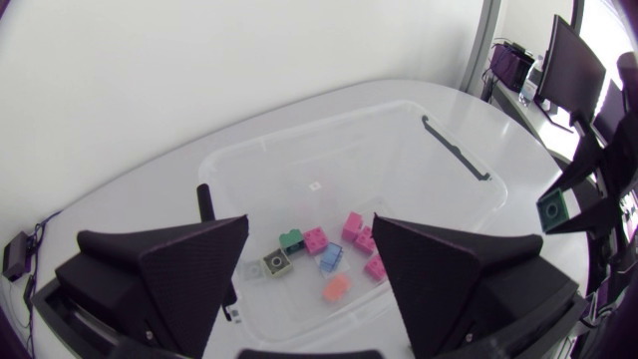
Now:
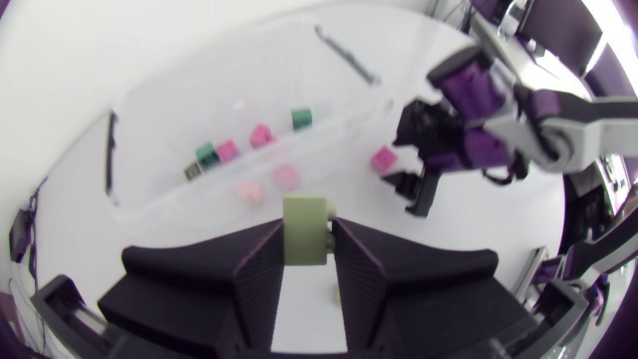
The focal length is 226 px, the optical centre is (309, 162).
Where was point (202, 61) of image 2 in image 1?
[316, 141]
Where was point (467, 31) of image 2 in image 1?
[487, 99]
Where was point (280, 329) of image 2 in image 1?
out of view
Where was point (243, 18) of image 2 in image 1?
[302, 90]
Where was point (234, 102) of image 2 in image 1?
[331, 188]
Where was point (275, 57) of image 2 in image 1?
[379, 144]
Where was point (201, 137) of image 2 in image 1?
[287, 222]
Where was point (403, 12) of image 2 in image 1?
[442, 90]
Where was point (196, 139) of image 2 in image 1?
[281, 224]
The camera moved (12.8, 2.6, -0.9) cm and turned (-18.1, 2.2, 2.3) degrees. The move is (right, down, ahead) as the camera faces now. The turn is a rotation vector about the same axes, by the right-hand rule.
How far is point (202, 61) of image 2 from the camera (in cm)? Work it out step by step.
In image 1: (316, 141)
Lens distortion: too large to triangulate
Estimated depth ≈ 23.9 cm
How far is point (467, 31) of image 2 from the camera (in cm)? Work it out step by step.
In image 1: (487, 99)
Lens distortion: too large to triangulate
Estimated depth ≈ 91.5 cm
